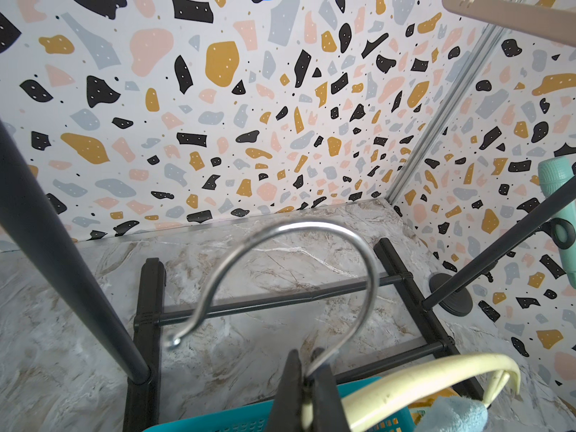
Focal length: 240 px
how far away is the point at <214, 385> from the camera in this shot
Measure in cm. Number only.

38.4

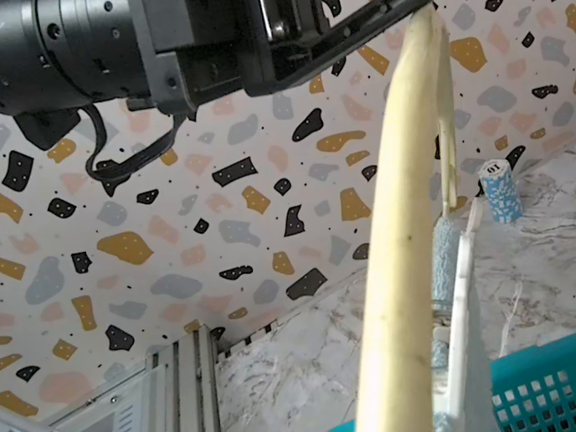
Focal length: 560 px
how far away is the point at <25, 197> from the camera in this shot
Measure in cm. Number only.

70.6

